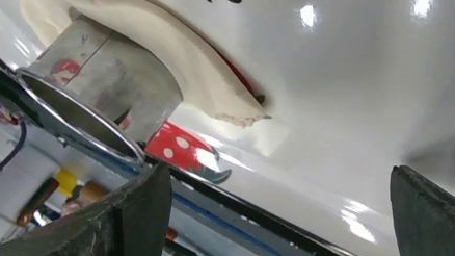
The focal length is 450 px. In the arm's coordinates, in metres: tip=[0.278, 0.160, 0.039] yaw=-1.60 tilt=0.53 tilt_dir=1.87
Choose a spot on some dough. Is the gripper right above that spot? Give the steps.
Dough: pixel (214, 92)
Spot straight below the gripper: (312, 122)
Error right in the image ≈ -0.039 m
Error up in the image ≈ -0.003 m
Image right, in the arm's axes = (cos(yaw), sin(yaw)) = (cos(-1.60), sin(-1.60)) = (-0.029, -1.000)
Image up, in the arm's axes = (-sin(yaw), cos(yaw)) = (1.000, -0.029)
Move = error right · image right + error up · image up = -0.039 · (-0.029, -1.000) + (-0.003) · (1.000, -0.029) = (-0.002, 0.039) m
New position = tip + move = (0.278, 0.160) + (-0.002, 0.039) = (0.276, 0.199) m
Distance to move = √((-0.002)² + 0.039²) = 0.039 m
Lined up (within 0.02 m)? 0.039 ≥ 0.02, so no
